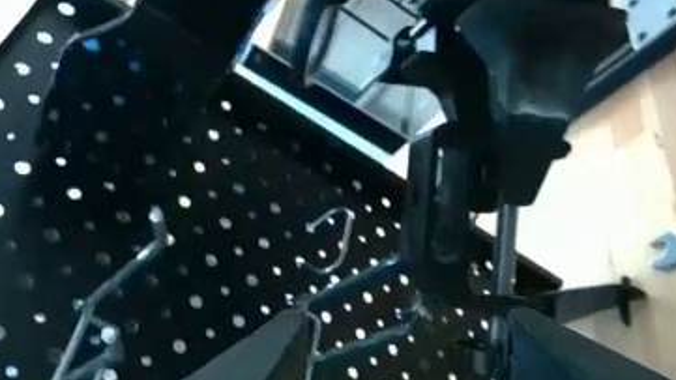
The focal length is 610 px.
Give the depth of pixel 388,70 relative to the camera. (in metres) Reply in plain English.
The camera is separated from pixel 388,70 by 0.302 meters.
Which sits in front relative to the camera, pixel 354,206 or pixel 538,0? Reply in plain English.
Checking pixel 354,206 against pixel 538,0, the one with less depth is pixel 538,0.
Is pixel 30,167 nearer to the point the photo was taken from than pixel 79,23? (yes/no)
Yes
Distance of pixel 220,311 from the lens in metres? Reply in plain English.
From the lens, pixel 220,311 is about 0.312 meters away.
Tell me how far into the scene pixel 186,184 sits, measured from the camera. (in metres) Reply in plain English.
Pixel 186,184 has a depth from the camera of 0.334 meters.
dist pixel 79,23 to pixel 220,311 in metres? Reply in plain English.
Between pixel 79,23 and pixel 220,311, the distance is 0.173 meters.
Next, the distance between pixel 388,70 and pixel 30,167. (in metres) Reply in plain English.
Straight-line distance, pixel 388,70 to pixel 30,167: 0.176 meters.
